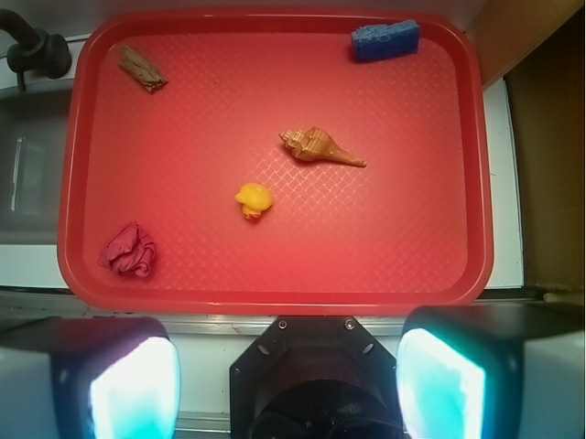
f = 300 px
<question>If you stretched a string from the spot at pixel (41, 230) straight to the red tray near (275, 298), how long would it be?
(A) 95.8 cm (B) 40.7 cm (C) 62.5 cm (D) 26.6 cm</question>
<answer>D</answer>
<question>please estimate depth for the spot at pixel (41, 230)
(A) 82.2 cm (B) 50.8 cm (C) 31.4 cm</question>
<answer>C</answer>
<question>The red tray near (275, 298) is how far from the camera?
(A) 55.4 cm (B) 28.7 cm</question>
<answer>B</answer>
